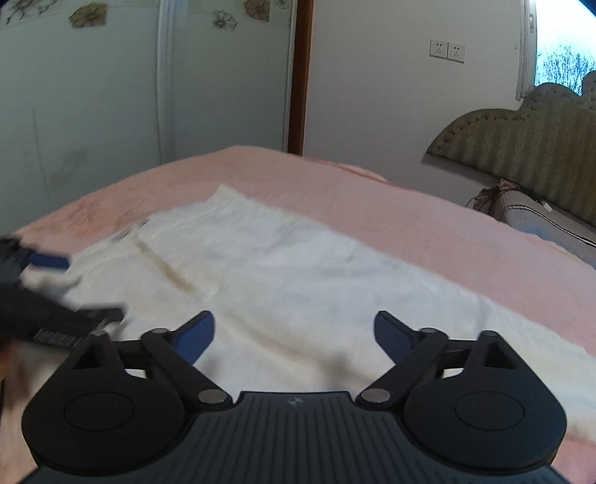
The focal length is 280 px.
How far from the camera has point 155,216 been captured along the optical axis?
14.99 inches

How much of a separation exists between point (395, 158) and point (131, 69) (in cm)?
121.2

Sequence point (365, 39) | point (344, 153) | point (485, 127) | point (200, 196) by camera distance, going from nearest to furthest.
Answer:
point (200, 196) < point (485, 127) < point (365, 39) < point (344, 153)

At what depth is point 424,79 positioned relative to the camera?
100.2 centimetres

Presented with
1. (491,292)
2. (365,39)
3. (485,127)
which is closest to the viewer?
(491,292)

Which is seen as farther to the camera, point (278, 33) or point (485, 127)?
point (278, 33)

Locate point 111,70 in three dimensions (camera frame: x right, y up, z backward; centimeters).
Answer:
(-58.5, 57.4, -60.3)

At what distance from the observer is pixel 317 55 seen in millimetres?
1237

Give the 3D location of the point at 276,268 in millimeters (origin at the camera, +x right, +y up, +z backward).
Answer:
(-21, -20, -307)

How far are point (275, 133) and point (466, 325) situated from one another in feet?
4.573

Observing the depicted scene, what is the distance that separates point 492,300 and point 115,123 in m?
1.066

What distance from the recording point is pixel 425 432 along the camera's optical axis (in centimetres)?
4.2

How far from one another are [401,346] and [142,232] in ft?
1.177

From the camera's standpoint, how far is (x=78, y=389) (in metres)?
0.047

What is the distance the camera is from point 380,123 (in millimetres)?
1237

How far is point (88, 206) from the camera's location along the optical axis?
0.391 meters

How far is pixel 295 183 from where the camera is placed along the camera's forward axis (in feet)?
1.888

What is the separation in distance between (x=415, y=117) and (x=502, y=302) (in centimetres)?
109.9

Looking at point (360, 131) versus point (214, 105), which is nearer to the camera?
point (214, 105)

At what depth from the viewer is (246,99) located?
115.5 cm

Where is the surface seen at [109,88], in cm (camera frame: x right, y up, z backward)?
(-59.5, 51.8, -63.0)

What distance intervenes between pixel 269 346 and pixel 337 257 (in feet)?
0.515

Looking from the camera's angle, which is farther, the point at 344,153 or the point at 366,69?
the point at 344,153
